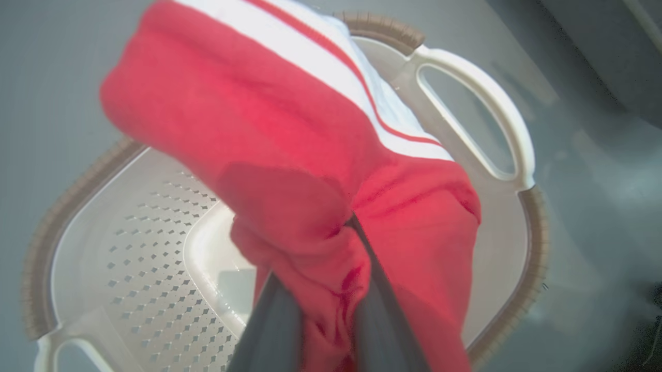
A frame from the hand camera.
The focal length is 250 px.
What's the range from the camera to the cream perforated plastic basket at (145, 232) in centimeters? 19.0 centimeters
Depth of point (61, 35) from the viewer in centimeters? 29.3 centimeters
From where this photo was taken, how far away is point (224, 344) in centimeters? 24.6 centimeters
So how far away from us is point (73, 132) in this picture in centimeters? 28.4 centimeters
point (98, 120) vs point (84, 232), which is further away point (98, 120)
